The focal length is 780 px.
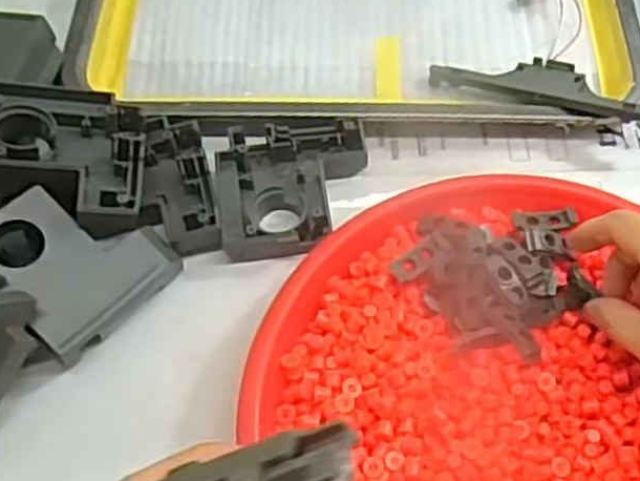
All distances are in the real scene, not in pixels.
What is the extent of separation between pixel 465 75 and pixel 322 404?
0.228 m

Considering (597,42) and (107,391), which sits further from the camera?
(597,42)

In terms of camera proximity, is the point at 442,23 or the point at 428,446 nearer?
the point at 428,446

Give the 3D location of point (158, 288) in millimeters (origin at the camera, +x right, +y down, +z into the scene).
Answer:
(-81, 25, 419)

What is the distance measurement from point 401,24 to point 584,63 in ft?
0.404

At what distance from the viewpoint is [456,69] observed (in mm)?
475

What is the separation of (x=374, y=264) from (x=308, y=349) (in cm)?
5.5

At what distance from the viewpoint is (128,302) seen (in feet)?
1.339

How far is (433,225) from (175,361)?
0.478 feet

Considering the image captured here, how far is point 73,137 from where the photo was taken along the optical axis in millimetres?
442

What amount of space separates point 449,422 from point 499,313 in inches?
2.25

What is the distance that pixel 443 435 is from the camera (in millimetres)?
344

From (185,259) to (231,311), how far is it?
39 millimetres

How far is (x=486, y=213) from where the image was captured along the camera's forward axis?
16.13 inches

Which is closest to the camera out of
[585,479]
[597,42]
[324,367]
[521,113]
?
[585,479]

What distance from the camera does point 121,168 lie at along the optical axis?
1.417 feet

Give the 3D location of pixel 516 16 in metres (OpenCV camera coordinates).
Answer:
(0.132, -0.150, 0.511)

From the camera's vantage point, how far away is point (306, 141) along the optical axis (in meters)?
0.455

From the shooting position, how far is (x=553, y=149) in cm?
45.9

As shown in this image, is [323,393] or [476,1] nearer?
[323,393]

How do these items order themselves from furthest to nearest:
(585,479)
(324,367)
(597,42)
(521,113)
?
(597,42)
(521,113)
(324,367)
(585,479)

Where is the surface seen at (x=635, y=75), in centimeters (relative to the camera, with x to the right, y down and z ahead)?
(19.6, -10.3, 46.5)

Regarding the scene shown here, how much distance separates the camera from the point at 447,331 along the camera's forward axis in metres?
0.369
